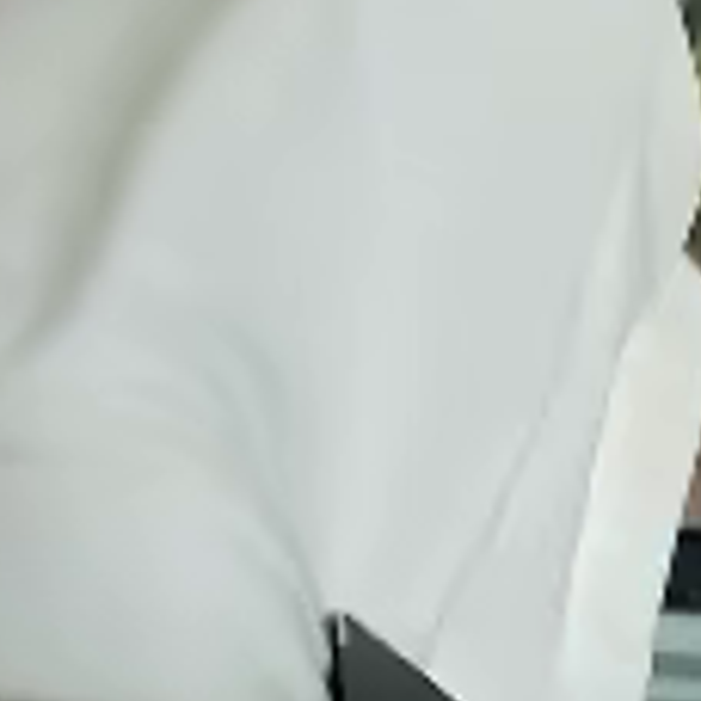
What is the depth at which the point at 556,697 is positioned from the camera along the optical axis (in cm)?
43.2

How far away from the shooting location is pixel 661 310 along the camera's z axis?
40.9 cm

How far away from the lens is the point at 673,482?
42.5 cm

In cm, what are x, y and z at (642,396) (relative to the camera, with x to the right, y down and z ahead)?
(8.5, 1.4, 41.5)

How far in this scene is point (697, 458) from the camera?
0.43 meters

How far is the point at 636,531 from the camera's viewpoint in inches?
16.80

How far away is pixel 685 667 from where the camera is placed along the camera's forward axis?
45.0 cm

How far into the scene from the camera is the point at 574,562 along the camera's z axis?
1.383 feet

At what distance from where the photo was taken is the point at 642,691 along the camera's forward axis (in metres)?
0.44

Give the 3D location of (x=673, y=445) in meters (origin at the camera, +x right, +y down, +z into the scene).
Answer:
(0.096, 0.029, 0.422)

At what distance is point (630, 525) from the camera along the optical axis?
425mm

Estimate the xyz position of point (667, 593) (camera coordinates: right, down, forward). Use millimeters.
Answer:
(100, 77, 442)
